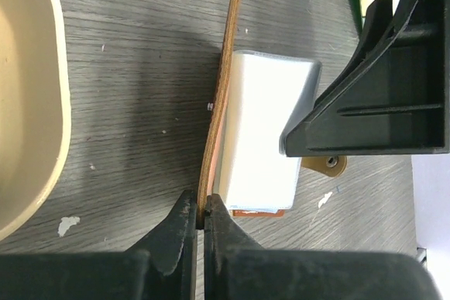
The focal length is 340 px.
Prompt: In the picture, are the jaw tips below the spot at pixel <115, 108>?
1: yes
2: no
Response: 1

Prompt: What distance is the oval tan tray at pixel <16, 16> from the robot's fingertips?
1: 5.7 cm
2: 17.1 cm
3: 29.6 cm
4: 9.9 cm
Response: 4

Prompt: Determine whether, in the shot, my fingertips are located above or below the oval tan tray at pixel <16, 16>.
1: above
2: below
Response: 2

